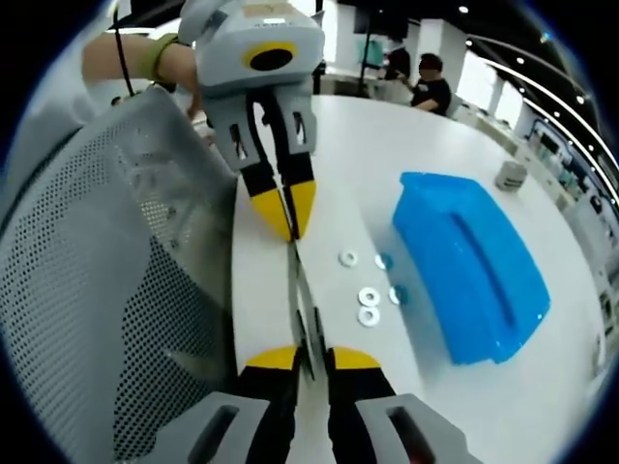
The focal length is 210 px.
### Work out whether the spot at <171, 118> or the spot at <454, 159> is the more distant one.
The spot at <454, 159> is more distant.

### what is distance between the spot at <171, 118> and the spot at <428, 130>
Close to 57.3 cm.

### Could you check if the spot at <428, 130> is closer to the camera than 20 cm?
no

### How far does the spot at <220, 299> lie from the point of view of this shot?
About 17.3 cm.

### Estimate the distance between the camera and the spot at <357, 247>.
It's about 17.3 cm away.

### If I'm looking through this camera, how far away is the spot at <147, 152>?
12.1 cm.

